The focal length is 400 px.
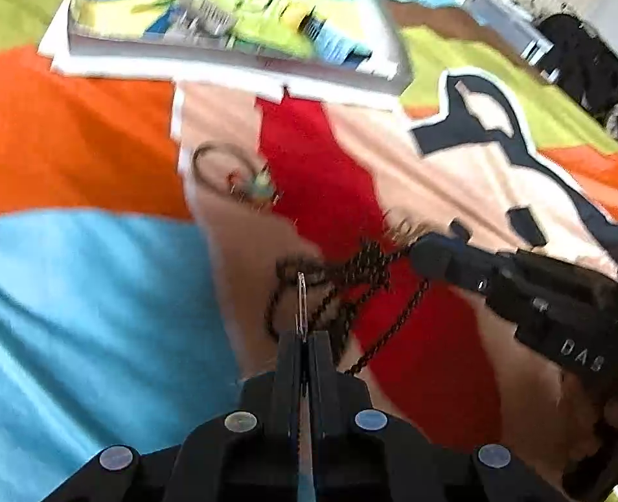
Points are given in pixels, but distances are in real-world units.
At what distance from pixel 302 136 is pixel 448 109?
201mm

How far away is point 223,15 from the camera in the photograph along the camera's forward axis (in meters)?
0.317

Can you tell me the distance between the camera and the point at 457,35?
600 mm

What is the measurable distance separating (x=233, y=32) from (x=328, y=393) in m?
0.373

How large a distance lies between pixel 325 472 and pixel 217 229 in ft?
0.720

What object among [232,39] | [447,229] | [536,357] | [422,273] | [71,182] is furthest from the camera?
[447,229]

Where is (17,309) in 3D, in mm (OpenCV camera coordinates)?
(-159, 33, 174)

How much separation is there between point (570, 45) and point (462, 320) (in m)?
1.139

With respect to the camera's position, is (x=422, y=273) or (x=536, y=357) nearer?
(x=422, y=273)

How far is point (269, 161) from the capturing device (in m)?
0.345

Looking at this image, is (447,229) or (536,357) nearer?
(536,357)

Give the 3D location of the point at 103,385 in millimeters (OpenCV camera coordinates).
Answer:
(-109, 72, 185)

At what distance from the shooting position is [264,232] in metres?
0.293

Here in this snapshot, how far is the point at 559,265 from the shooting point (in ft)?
0.692

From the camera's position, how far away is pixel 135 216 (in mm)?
236

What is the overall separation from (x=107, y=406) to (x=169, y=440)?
0.038 m

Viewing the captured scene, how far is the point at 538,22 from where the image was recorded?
105.5 cm

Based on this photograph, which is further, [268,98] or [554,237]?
[554,237]

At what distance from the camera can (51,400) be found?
15.6 centimetres

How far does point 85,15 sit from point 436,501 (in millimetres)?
399

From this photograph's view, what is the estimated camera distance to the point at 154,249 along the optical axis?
0.234 meters

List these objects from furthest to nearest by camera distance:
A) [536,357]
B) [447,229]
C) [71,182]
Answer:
[447,229]
[536,357]
[71,182]

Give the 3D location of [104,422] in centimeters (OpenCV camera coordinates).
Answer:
(-10.6, 9.0, 17.5)
